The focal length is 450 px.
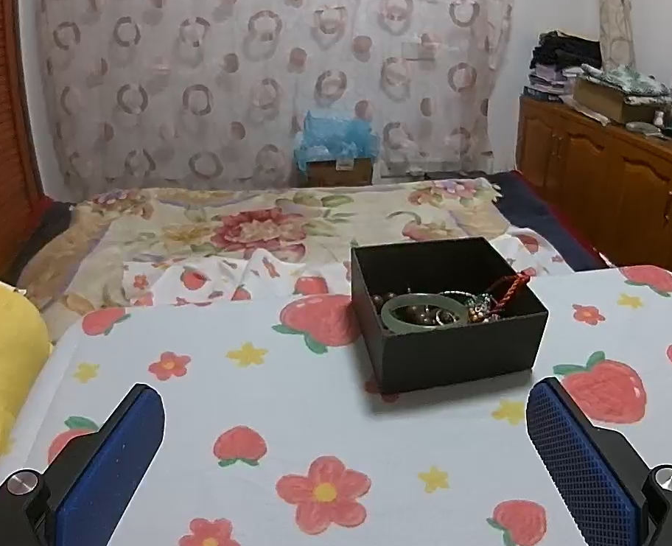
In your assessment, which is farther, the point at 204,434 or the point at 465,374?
the point at 465,374

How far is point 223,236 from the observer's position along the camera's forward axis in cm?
121.7

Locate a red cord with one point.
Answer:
(506, 287)

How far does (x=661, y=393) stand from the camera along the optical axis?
29.5 centimetres

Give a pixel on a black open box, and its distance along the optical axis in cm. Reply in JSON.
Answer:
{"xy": [451, 347], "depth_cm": 30.7}

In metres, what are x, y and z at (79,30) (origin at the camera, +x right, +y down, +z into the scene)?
(-1.214, -1.123, 1.658)

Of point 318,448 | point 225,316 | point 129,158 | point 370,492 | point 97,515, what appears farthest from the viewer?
point 129,158

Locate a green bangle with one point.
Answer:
[415, 310]

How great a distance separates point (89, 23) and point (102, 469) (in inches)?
89.38

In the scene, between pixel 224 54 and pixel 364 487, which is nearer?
pixel 364 487

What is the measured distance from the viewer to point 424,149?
2.190 meters

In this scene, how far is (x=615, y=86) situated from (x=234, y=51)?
5.375 feet

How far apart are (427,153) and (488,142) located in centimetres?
33.2

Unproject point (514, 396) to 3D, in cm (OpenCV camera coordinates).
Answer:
(13.3, 9.3, 31.4)

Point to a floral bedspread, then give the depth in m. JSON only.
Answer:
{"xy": [274, 220], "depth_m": 1.286}

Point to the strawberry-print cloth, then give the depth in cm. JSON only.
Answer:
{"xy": [318, 494], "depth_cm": 25.2}

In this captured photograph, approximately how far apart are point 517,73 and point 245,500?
94.30 inches

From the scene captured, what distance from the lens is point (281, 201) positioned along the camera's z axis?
54.69 inches

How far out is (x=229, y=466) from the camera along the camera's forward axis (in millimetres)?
271

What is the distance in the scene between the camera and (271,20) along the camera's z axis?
181.9 cm

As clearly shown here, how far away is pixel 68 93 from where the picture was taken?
1800mm

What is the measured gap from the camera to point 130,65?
70.89 inches
